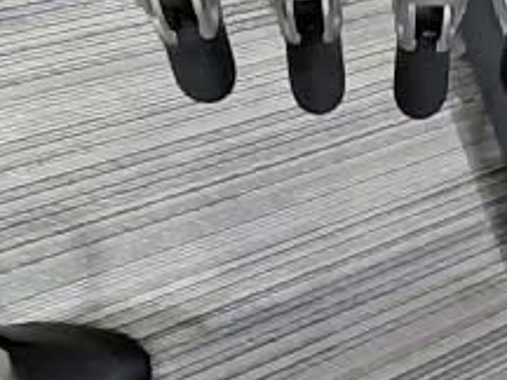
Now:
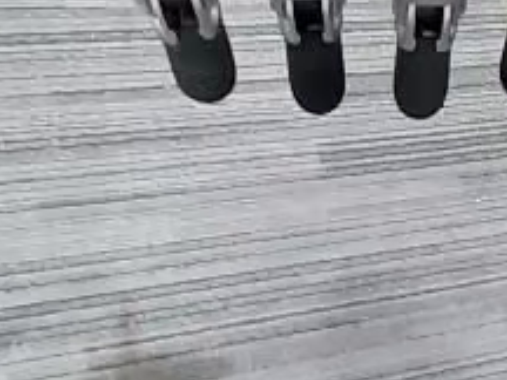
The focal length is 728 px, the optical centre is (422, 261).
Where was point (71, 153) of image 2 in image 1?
out of view
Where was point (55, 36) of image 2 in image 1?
out of view
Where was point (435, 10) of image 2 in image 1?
on the gripper
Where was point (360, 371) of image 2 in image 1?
[247, 245]
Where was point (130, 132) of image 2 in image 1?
out of view
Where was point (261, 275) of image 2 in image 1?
[123, 162]
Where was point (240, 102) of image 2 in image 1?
out of view
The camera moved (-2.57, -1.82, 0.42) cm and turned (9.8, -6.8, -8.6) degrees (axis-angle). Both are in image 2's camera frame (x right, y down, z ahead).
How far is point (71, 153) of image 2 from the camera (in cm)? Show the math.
In image 1: out of view, so can't triangulate
Depth by eye ≈ 59.0 cm
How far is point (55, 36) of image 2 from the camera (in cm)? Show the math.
In image 1: out of view, so can't triangulate
Depth by eye ≈ 60.1 cm
